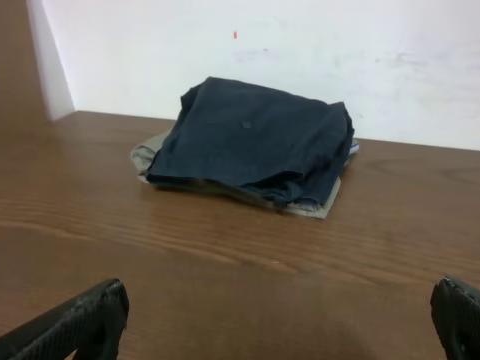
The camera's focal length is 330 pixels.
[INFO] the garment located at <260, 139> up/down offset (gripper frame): 7 cm down
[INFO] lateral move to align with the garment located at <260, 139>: 3 cm to the left
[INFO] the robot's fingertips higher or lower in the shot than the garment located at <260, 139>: lower
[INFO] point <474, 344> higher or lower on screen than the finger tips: lower
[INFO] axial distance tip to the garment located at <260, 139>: 33 cm
